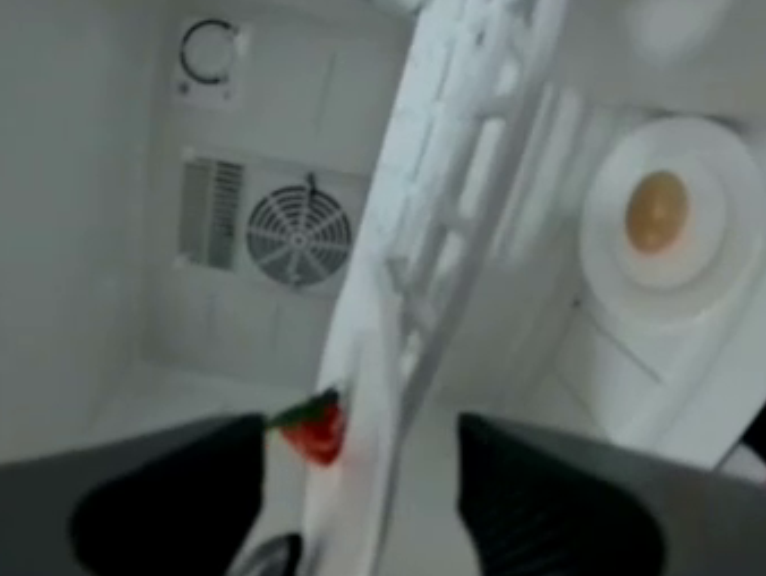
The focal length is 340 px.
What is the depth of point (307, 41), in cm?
21.0
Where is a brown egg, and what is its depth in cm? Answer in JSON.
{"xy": [662, 223], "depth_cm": 17.7}
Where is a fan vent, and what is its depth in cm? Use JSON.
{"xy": [298, 232], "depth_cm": 25.3}
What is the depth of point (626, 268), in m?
0.21
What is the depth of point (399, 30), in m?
0.21
